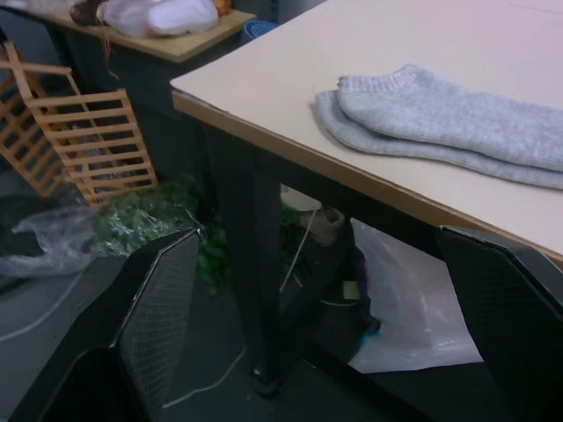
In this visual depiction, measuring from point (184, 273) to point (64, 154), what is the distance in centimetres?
112.0

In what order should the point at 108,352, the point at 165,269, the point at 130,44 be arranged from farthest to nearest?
the point at 130,44 → the point at 165,269 → the point at 108,352

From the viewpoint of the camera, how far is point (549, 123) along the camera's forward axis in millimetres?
238

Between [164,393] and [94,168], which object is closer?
[164,393]

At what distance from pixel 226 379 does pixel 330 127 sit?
2.673 ft

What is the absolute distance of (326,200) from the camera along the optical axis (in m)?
0.281

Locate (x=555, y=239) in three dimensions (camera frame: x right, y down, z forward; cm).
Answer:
(14.7, 1.5, 18.3)

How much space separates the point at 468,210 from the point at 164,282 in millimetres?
183

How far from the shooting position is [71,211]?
109.7 cm

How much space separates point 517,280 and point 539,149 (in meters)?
0.192

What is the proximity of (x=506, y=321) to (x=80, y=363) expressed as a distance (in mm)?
80

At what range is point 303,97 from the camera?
0.277m

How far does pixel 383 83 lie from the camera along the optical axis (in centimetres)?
25.5

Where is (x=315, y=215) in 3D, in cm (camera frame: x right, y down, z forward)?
(10.7, 1.2, 104.1)

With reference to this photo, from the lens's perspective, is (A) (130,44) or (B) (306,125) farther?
(A) (130,44)

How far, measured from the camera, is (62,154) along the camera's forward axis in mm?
1009

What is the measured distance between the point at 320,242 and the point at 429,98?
2.744ft

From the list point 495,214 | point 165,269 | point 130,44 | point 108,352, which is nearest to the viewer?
point 108,352

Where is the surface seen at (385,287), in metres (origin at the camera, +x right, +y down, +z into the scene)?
(0.202, 0.145, 0.663)

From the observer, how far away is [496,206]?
20.2 centimetres

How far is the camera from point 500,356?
0.241ft

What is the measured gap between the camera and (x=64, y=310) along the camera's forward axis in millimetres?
958

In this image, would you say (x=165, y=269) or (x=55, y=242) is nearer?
(x=165, y=269)
